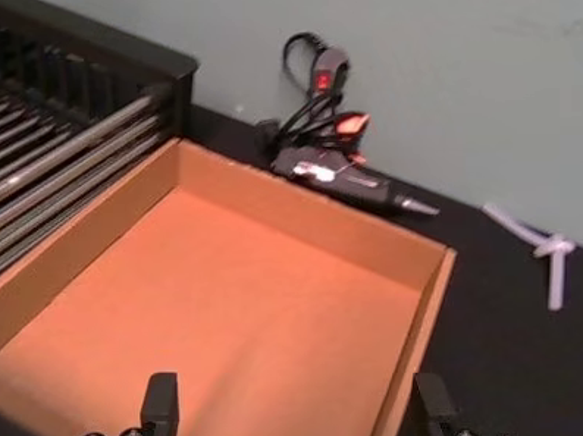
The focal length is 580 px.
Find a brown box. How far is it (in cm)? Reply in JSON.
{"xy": [290, 304], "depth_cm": 35.0}
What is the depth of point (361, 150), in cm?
47.2
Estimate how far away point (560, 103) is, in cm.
38.4
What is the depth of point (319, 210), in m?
0.377
